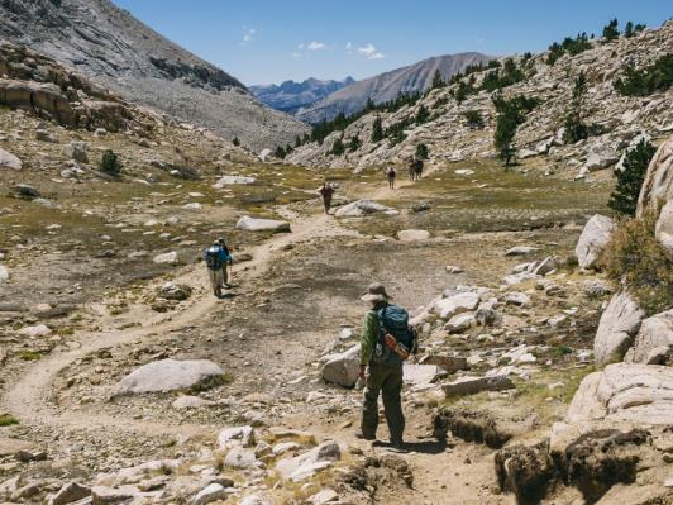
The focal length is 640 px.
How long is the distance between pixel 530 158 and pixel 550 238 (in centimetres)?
3989

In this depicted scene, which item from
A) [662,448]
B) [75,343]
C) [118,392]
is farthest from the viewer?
[75,343]

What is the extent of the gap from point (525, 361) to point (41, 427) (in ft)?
35.8

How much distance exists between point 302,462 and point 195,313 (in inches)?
569

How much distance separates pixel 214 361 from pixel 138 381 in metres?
2.58

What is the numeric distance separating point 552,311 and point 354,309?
7.46 m

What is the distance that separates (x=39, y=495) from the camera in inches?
414

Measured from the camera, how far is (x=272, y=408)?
1466 centimetres

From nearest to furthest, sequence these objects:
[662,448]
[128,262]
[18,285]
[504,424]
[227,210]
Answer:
[662,448]
[504,424]
[18,285]
[128,262]
[227,210]

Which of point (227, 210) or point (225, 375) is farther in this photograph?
point (227, 210)

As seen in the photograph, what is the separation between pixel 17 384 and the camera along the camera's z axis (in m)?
16.7

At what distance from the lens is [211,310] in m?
23.8

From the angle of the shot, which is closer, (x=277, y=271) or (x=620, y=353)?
(x=620, y=353)

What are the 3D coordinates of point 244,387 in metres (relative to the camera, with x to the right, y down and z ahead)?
(-2.35, 3.47, 16.32)

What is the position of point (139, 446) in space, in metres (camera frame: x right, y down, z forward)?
(-3.98, 3.91, 12.84)

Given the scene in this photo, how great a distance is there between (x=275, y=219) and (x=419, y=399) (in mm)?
30331

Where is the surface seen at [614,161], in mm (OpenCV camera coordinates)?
(23272, -7634, 53719)

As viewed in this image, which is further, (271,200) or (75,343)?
(271,200)

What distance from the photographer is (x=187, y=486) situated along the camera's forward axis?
9.94 meters

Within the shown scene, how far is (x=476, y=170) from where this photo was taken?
68.9 m

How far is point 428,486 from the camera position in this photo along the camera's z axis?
369 inches

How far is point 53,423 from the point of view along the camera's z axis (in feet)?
47.2

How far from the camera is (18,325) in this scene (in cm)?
2083
